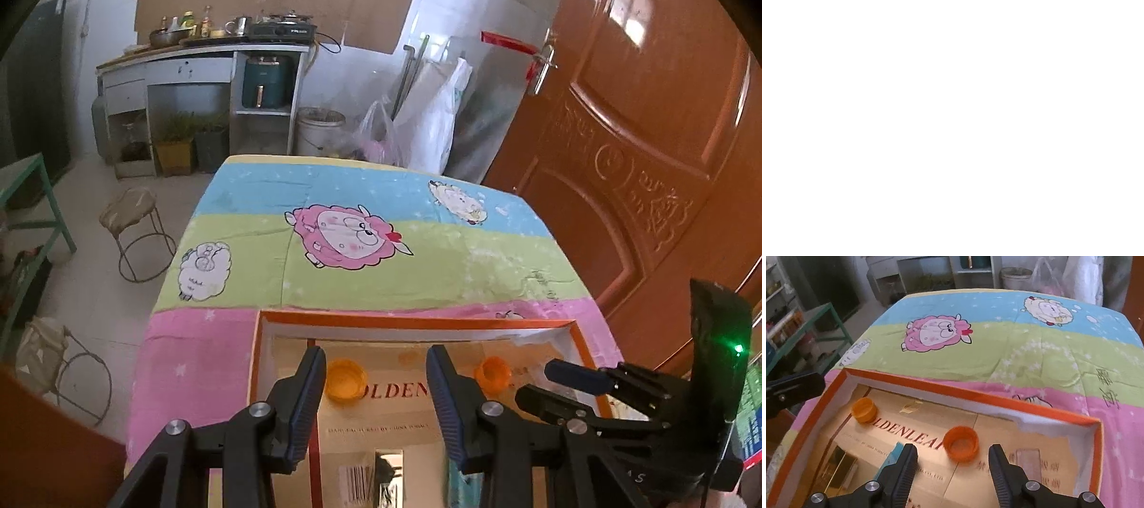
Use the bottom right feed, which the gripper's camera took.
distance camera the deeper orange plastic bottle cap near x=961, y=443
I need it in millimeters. It's 168 mm away.
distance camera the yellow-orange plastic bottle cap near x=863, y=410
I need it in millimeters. It's 206 mm away.
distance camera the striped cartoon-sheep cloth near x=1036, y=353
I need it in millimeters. It's 227 mm away.
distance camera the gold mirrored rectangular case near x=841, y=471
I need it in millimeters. It's 157 mm away.
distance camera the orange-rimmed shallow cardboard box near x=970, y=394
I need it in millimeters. It's 170 mm away.
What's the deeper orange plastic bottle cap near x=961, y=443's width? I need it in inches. 1.2 in or so.
